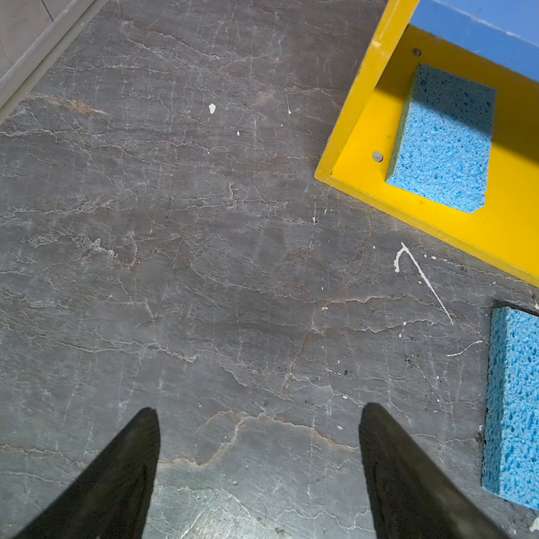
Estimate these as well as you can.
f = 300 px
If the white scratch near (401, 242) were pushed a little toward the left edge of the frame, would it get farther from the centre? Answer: no
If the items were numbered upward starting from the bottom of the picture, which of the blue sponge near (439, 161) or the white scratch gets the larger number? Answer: the blue sponge
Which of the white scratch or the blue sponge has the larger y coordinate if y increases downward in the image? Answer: the white scratch
